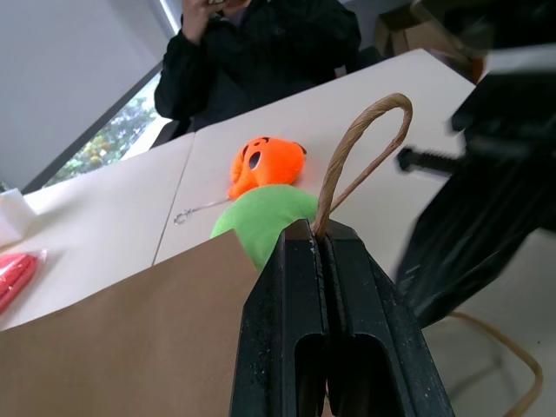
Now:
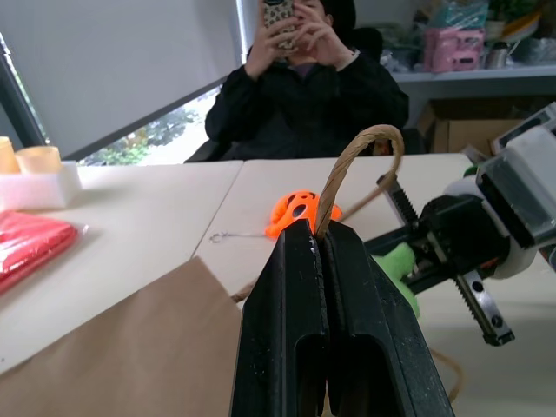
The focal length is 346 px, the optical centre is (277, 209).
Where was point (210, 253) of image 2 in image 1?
[177, 235]
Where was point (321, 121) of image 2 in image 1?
[268, 67]
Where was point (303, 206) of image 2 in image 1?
[258, 153]
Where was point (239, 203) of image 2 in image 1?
[198, 175]
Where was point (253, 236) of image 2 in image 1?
[217, 204]
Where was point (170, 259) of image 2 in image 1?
[137, 255]
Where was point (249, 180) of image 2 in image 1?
[204, 149]
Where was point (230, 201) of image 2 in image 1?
[188, 176]
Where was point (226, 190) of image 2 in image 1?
[182, 167]
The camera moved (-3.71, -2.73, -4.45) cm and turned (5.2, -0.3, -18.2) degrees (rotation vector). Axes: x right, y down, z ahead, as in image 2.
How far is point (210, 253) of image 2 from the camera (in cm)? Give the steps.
Same point in image 1: (177, 235)
Lens distortion: small
Without the rotation = (177, 235) rotated by (-5.2, 0.3, 18.2) degrees = (170, 234)
Shift in x = 170 - 210 = -40 px
Pixels from centre = 170 - 277 = -107 px
Depth = (focal length * move right - pixels from centre * move ahead) / shift = (346 * (-3.71) - (-107) * (-4.45)) / (-40) = (-1283.66 - 476.15) / (-40) = -1759.81 / (-40) = 44.0 cm
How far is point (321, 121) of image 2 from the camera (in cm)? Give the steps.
Same point in image 1: (268, 67)
Lens distortion: small
Without the rotation = (268, 67) rotated by (-5.2, 0.3, 18.2) degrees = (309, 106)
Shift in y = 106 - 121 = -15 px
Pixels from centre = 106 - 209 = -103 px
Depth = (focal length * move down - pixels from centre * move ahead) / shift = (346 * (-2.73) - (-103) * (-4.45)) / (-15) = (-944.58 - 458.35) / (-15) = -1402.93 / (-15) = 93.5 cm
